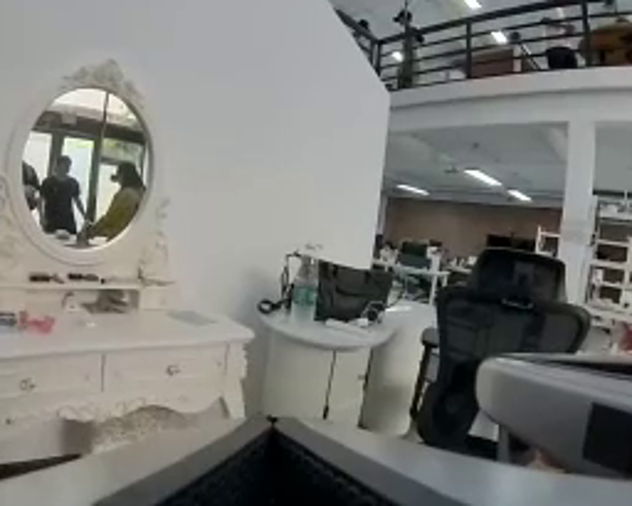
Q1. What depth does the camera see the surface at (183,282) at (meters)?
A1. I'd say 1.43 metres.

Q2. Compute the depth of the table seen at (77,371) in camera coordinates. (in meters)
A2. Estimated at 0.82 metres.

